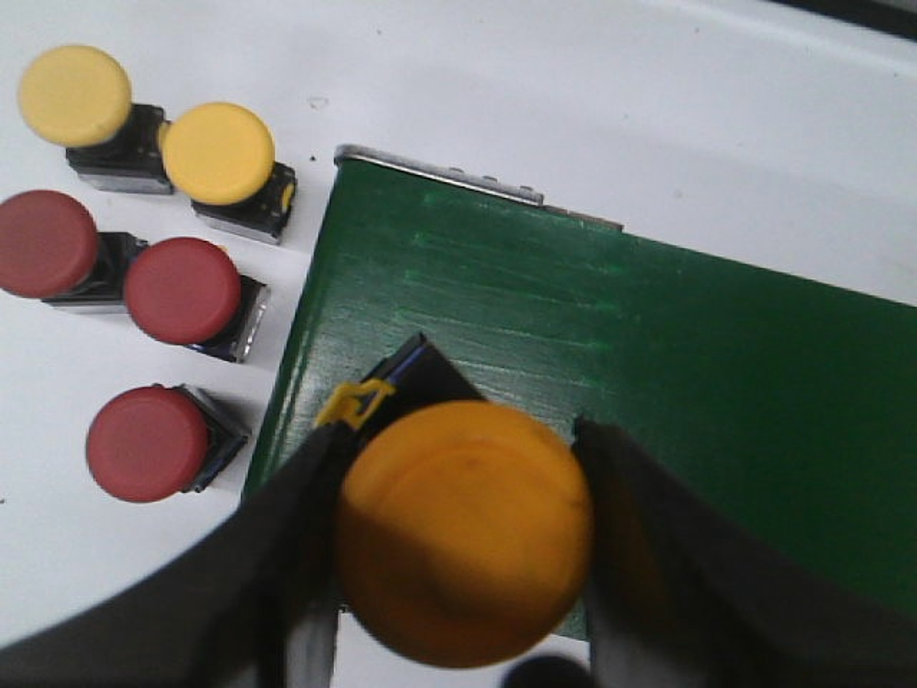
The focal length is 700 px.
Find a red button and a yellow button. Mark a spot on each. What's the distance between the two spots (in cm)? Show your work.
Red button: pixel (49, 237), depth ~ 24.3 cm
Yellow button: pixel (75, 89), depth ~ 25.1 cm
Gap in the image plane ~ 5.3 cm
Depth gap = 25.1 - 24.3 = 0.8 cm
Distance = sqrt(gap in the image plane**2 + depth gap**2) = sqrt(5.3**2 + 0.8**2) = 5.4 cm
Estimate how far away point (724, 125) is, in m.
0.367
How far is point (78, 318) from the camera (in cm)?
31.2
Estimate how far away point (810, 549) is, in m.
0.269
